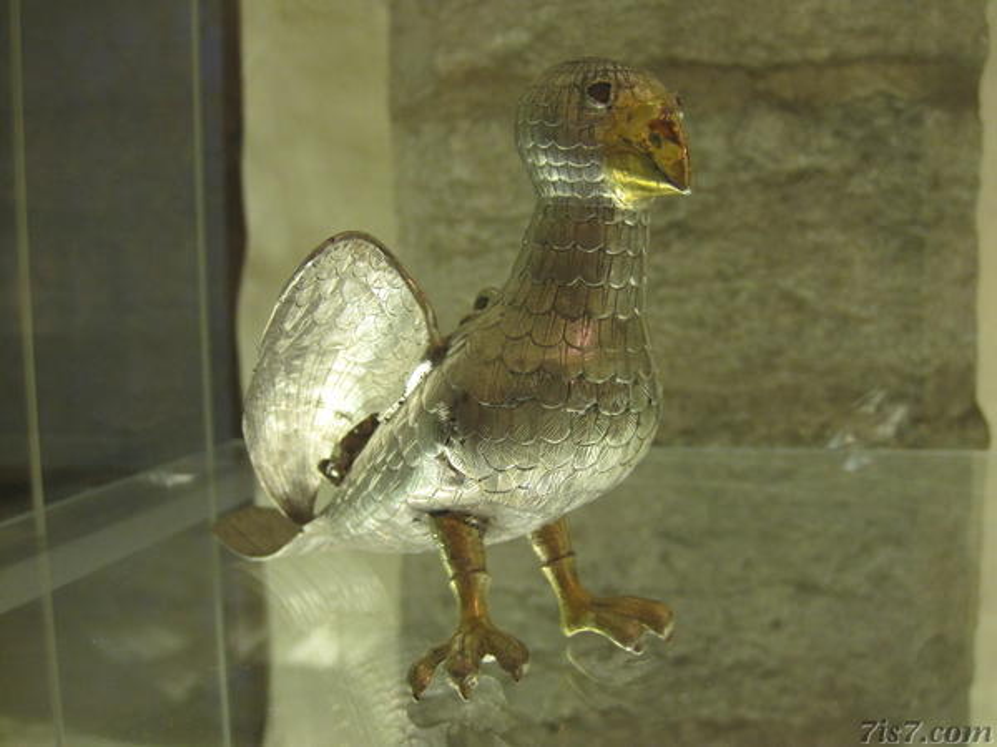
**Question:** Looking at the picture, what's the actual width of the silver bird figurine at (481, 382)? Answer in centimeters.
**Answer:** 13

**Question:** At what distance from the camera does the silver bird figurine at (481, 382) appear? Answer in centimeters.
**Answer:** 38

